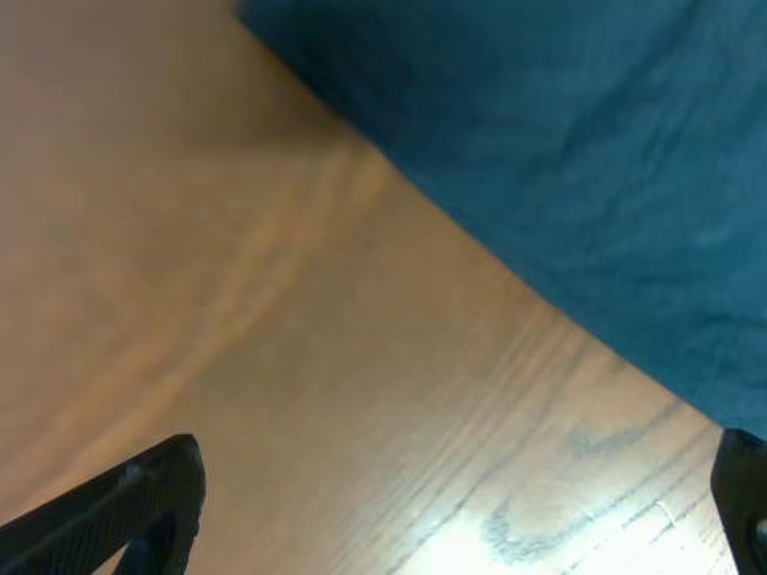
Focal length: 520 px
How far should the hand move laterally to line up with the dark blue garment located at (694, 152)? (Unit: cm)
Right: 13.1 cm
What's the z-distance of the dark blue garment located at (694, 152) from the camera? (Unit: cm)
28.4 cm
